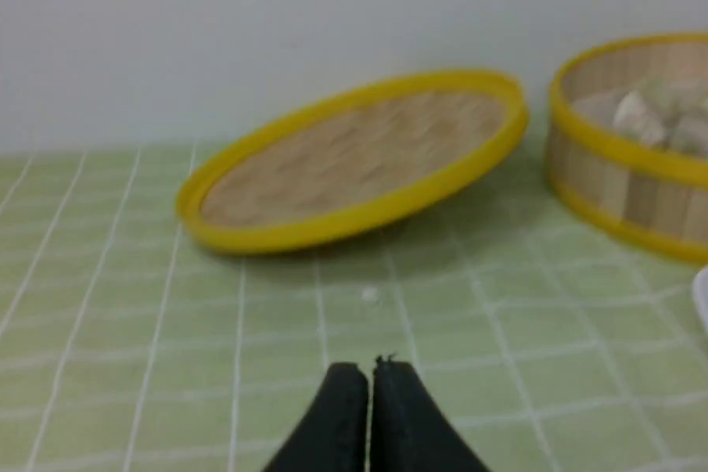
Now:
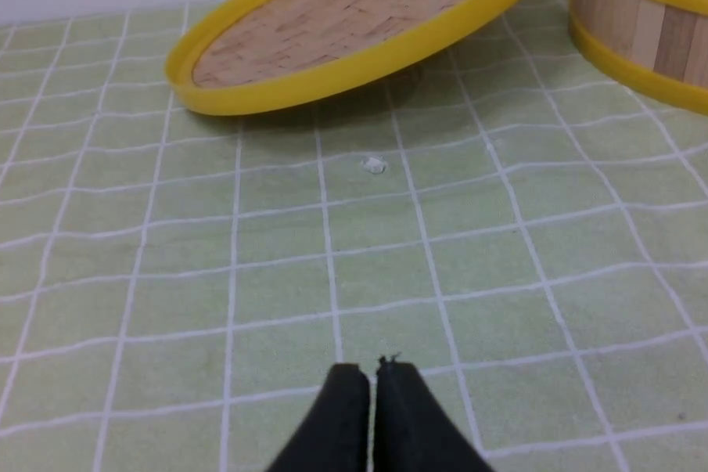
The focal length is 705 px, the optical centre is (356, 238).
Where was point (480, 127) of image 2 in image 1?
[467, 265]
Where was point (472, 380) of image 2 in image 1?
out of view
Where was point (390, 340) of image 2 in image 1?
hidden
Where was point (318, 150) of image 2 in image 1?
[316, 282]
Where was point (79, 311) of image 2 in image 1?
[86, 431]
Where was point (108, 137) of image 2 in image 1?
[119, 264]
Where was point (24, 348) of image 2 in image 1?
[31, 467]
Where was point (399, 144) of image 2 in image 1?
[392, 279]
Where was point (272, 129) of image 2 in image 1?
[275, 261]
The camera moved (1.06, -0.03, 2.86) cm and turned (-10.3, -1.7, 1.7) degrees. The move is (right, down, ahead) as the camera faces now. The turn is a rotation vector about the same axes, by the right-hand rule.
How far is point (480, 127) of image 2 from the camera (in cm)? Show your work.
Same point in image 1: (467, 265)
Lens distortion: small
Without the rotation = (467, 265) rotated by (10.3, 1.7, -1.7) degrees = (489, 134)
Parallax in x = 489 - 480 = 9 px, too small to triangulate
Depth ≈ 41.3 cm
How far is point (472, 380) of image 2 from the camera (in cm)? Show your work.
Same point in image 1: out of view, so can't triangulate
Depth ≈ 28.3 cm
